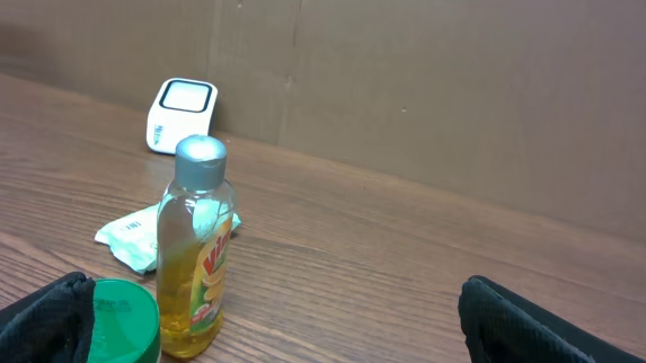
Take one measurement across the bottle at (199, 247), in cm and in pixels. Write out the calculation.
Physical size ≈ 4.3 cm
Edges: (158, 243), (225, 250)
Size in pixels = sqrt((225 - 158)^2 + (250 - 243)^2) = 67 px
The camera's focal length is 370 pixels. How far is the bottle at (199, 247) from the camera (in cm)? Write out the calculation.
Distance from the camera = focal length * physical size / size in pixels = 370 * 4.3 / 67 = 23.7 cm
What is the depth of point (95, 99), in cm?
71.3
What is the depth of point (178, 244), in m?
0.228
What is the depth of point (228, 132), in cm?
68.0
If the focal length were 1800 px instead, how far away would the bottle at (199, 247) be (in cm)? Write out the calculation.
Distance from the camera = focal length * physical size / size in pixels = 1800 * 4.3 / 67 = 115.5 cm
